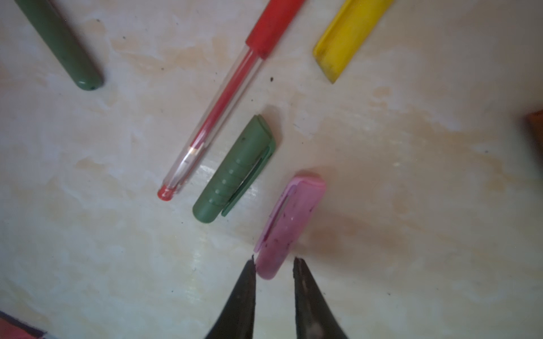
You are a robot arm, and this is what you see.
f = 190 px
Q: Spin the picture half a turn in its own plane. Which side of the lilac-pink cap at (x=289, y=222) is the dark green pen at (x=61, y=44) on then, left or right?
A: right
Q: From the camera's viewpoint, should the yellow cap at (x=350, y=32) be moved left or right to close the sideways gap to the dark green cap at (x=234, y=173)?
A: left
Q: To keep a napkin apart from the dark green pen at (x=61, y=44), which side of the photo, left or right, should it be placed on?
A: right
Q: A curtain drawn sideways across the camera's view hides the dark green cap at (x=234, y=173) sooner than the yellow cap at (x=350, y=32). Was it drawn from the right or left?
A: left
Q: After a quarter turn clockwise of the image, which of the red pen at (x=217, y=108) or the dark green pen at (x=61, y=44) lies closer to the left edge?
A: the red pen
